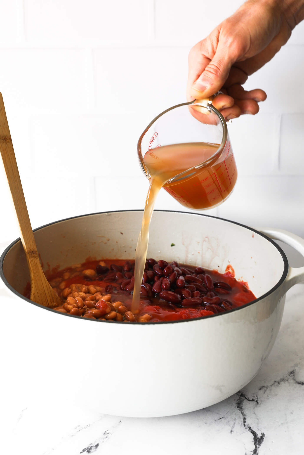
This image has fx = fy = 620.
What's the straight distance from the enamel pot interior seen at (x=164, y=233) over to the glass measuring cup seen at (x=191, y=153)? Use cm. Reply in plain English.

distance from the enamel pot interior seen at (x=164, y=233) to the glass measuring cup seen at (x=191, y=153) is roughly 12.6 centimeters

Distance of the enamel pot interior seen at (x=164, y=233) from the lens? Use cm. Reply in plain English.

From the viewpoint of this photo, the enamel pot interior seen at (x=164, y=233) is 65.1 centimeters away.

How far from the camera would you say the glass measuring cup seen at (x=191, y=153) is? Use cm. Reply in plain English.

The glass measuring cup seen at (x=191, y=153) appears at a camera distance of 55.0 centimeters.

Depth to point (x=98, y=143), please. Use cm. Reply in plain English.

From the viewpoint of this photo, point (x=98, y=143) is 74.3 centimeters away.

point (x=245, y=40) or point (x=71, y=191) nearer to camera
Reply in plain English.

Point (x=245, y=40) and point (x=71, y=191) differ in depth, and the closer of them is point (x=245, y=40).

